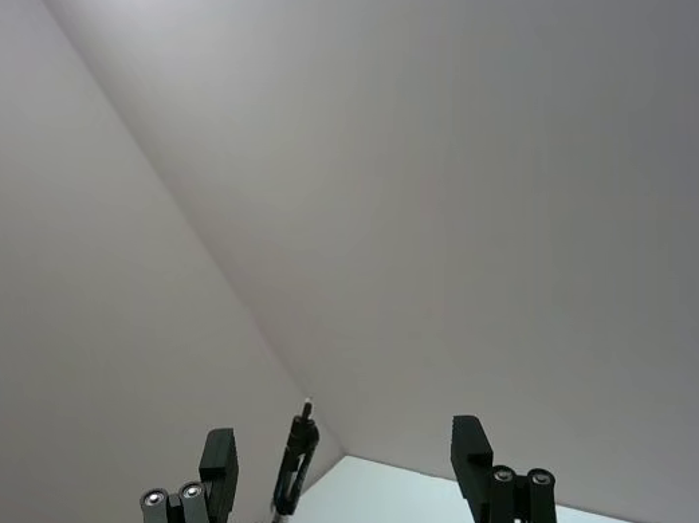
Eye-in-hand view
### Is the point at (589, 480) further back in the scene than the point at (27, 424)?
no

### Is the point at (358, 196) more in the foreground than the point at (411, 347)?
yes

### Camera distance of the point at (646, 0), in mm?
244

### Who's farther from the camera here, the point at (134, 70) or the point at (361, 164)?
point at (134, 70)

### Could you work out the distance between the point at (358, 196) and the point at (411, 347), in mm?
179

